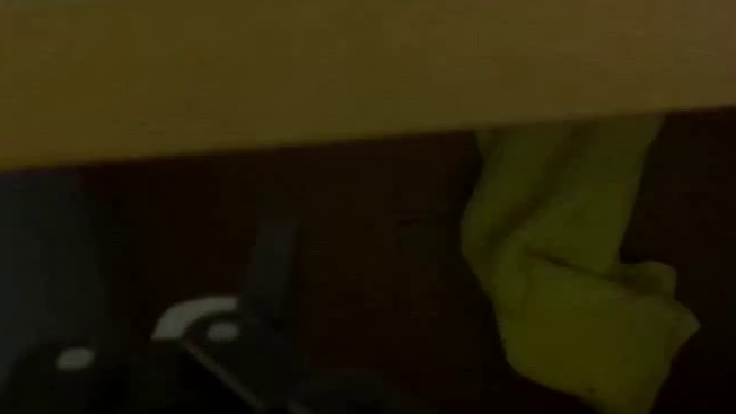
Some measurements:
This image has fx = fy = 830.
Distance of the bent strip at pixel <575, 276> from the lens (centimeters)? 50.1 centimeters.
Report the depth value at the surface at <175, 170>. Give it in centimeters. The camera is 49.9 centimeters from the surface at <175, 170>.
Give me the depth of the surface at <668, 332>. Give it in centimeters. 55.3 centimeters from the camera.
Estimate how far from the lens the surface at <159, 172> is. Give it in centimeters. 49.9 centimeters or so.
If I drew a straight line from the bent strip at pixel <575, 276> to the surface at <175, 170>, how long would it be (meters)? Somewhere around 0.248 meters.
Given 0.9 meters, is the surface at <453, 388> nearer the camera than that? yes
